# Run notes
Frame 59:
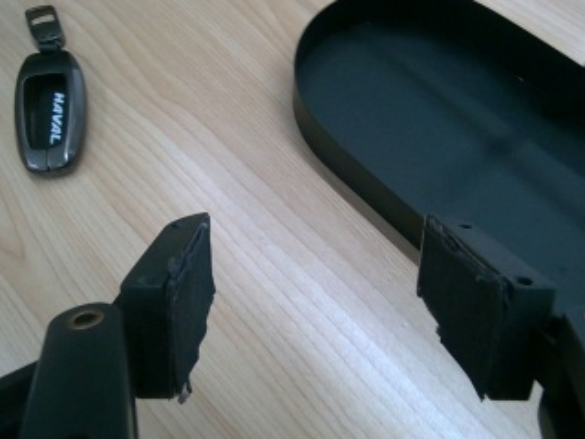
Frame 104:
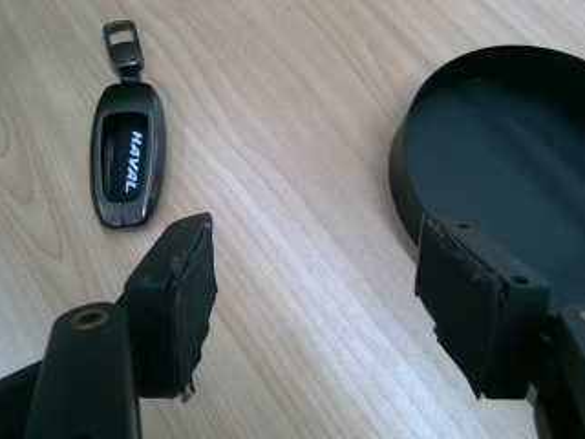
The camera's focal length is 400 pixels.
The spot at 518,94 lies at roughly twenty-seven centimetres from the camera.
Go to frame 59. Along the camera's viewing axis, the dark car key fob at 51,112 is twenty-four centimetres out.
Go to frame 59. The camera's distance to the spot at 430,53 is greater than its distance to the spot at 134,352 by twenty-two centimetres.
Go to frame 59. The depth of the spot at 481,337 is seven centimetres.
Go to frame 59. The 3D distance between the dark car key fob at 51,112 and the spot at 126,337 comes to twenty-three centimetres.
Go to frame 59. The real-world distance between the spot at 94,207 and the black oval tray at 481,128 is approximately twenty-five centimetres.
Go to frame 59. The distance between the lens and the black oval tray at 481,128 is twenty-six centimetres.
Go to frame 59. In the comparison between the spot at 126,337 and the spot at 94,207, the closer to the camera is the spot at 126,337.
